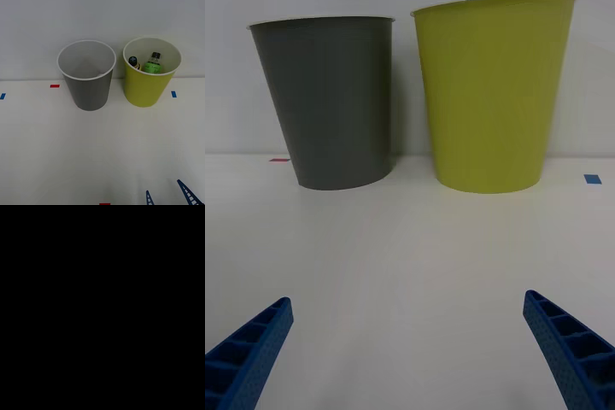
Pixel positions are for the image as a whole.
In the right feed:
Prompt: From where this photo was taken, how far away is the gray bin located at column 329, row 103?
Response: approx. 44.5 cm

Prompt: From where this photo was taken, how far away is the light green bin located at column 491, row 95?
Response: approx. 39.4 cm

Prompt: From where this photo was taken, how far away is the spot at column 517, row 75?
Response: approx. 38.2 cm

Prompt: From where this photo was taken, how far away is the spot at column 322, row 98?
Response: approx. 44.1 cm

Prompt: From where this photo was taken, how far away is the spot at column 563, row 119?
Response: approx. 55.9 cm

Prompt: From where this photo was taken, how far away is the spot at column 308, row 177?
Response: approx. 50.9 cm

